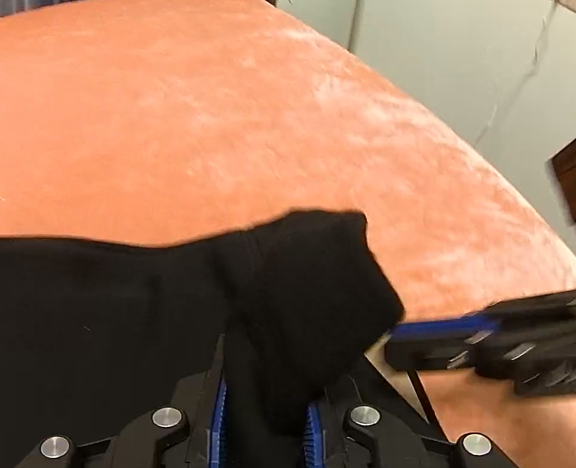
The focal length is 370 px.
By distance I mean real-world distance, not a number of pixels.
- Straight-line distance, the spot at pixel (384, 200) to the spot at pixel (406, 74)? Tell me briefly.
- It comes to 157.6 cm.
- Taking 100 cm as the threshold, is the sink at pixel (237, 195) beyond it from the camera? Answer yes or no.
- No sink in view, so I can't say.
- How far would I have to move to get from the spot at pixel (532, 58) to the spot at pixel (398, 442) in a straight line? Tell me briefly.
- That's roughly 150.4 cm.
